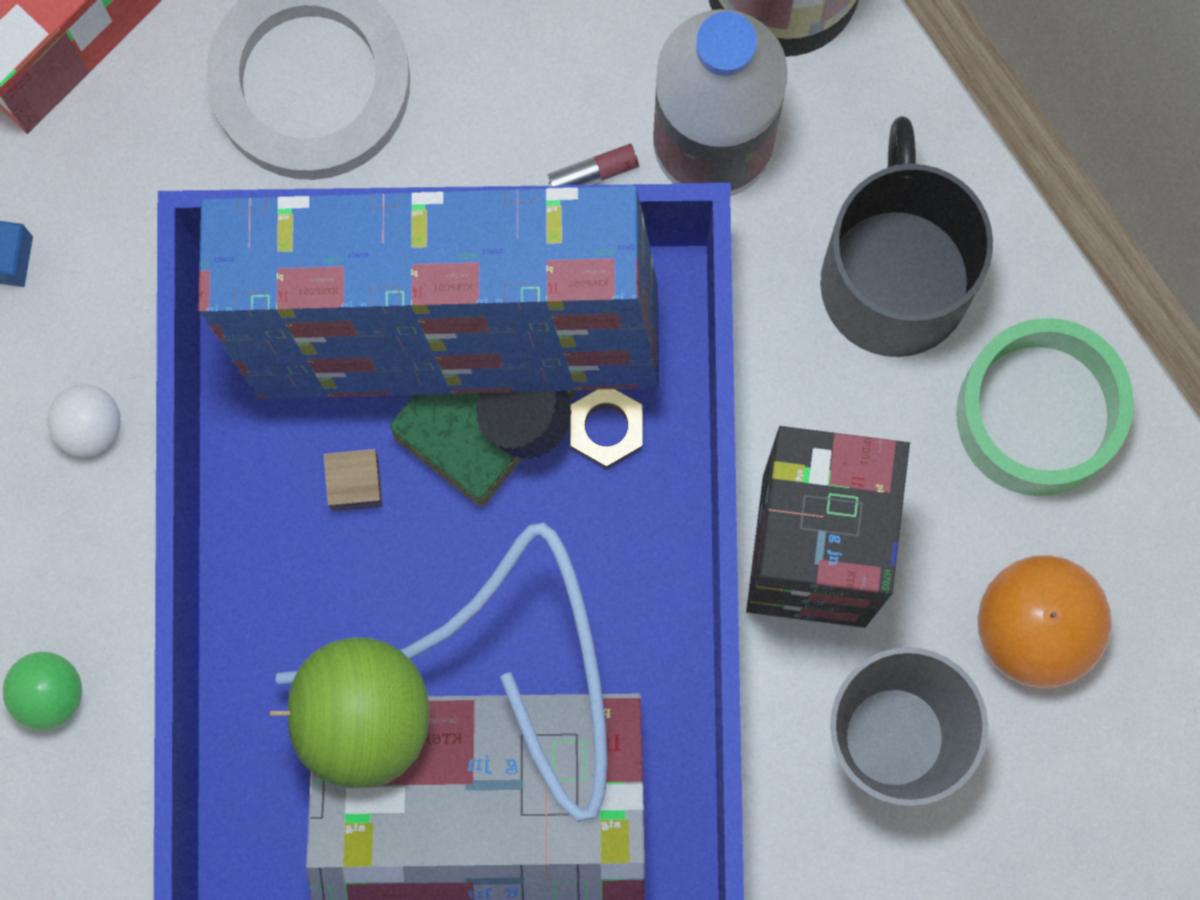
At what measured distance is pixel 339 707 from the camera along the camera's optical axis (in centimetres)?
174.2

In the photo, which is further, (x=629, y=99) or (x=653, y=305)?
(x=629, y=99)

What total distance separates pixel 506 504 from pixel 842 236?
0.24 metres

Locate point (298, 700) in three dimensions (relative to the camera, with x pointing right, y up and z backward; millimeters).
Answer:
(-154, -128, -1758)

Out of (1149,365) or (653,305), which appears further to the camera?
(1149,365)

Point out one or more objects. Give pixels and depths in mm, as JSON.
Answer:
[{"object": "nut", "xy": [606, 453], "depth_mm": 1880}]

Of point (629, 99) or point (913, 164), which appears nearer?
point (913, 164)

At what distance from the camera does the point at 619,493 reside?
1.90 metres

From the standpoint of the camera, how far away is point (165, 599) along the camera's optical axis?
5.813 ft

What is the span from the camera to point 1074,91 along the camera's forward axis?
264.8cm

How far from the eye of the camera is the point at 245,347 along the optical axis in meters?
1.75

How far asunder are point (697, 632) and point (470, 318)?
0.908ft

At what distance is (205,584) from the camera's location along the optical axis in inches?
74.43

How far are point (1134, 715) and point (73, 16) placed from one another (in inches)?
27.06

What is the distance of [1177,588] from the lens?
189.2 cm

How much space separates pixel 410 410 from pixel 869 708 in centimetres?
29.8

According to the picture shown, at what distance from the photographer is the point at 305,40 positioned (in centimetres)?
193.8

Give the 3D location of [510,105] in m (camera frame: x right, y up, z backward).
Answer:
(-0.050, 0.193, -1.932)
